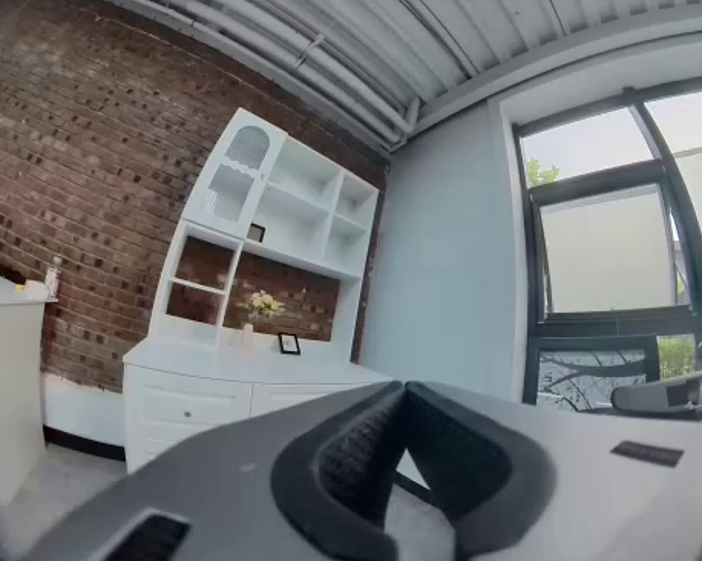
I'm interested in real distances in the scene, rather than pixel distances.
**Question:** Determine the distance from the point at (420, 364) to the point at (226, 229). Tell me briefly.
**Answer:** Just about 123 cm.

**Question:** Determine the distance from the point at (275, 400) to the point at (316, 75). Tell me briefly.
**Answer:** Just about 185 cm.

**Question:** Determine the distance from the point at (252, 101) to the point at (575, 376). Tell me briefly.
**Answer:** Just about 253 cm.

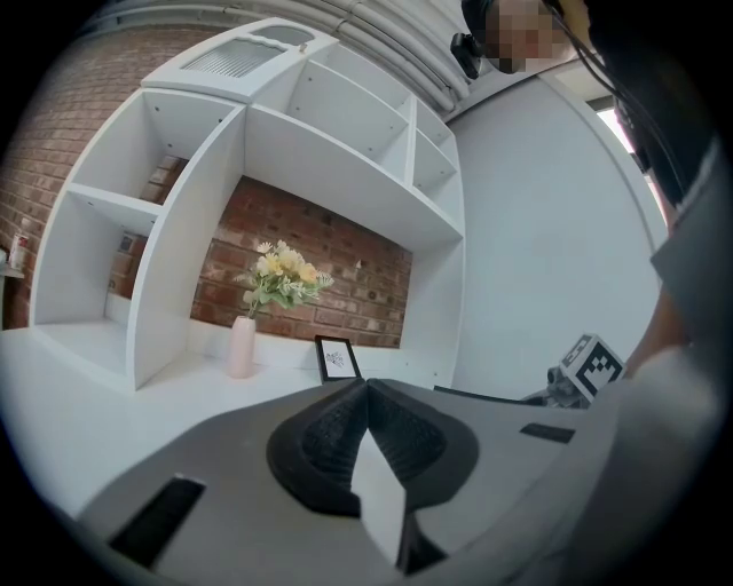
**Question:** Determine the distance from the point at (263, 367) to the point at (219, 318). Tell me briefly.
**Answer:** Just about 20 cm.

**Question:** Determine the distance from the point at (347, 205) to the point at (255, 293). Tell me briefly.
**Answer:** Just about 36 cm.

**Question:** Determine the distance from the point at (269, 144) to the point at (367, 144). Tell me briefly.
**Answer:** Just about 41 cm.

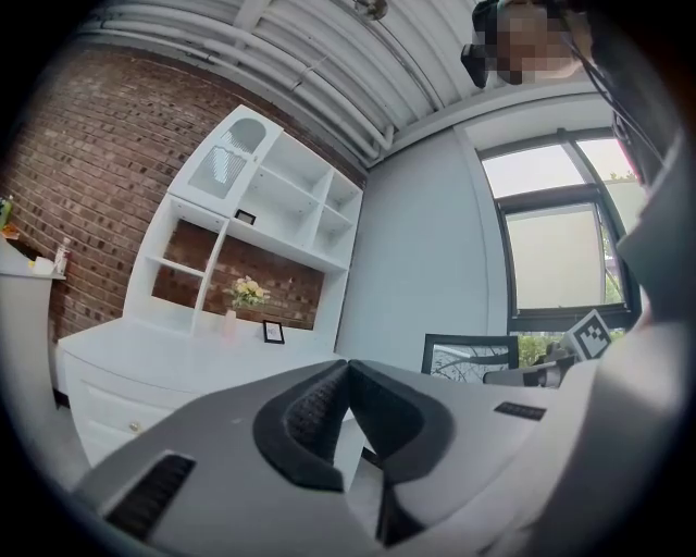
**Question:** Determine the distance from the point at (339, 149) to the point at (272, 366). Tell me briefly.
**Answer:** Just about 188 cm.

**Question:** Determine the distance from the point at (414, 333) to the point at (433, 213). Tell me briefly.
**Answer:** Just about 81 cm.

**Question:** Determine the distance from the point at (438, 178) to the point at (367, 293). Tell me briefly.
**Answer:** Just about 106 cm.

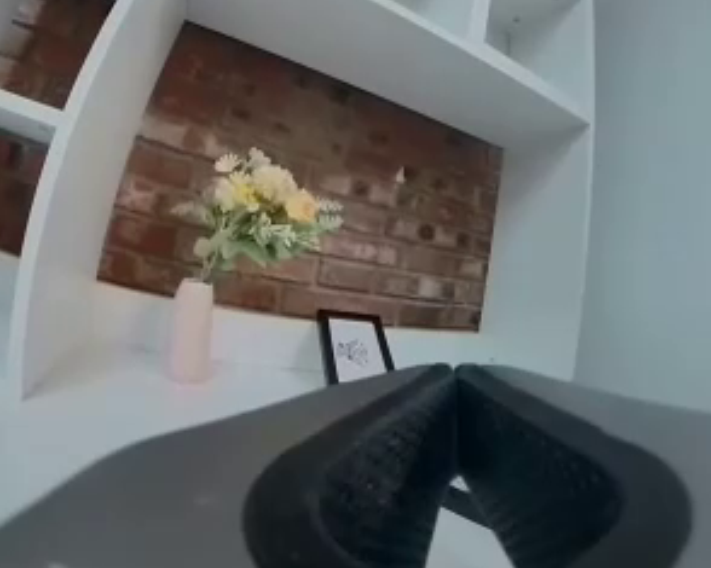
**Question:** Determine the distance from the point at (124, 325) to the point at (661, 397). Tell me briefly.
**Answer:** Just about 99 cm.

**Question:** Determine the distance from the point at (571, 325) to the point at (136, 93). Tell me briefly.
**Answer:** Just about 72 cm.

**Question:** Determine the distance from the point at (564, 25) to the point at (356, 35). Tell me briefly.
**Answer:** Just about 49 cm.

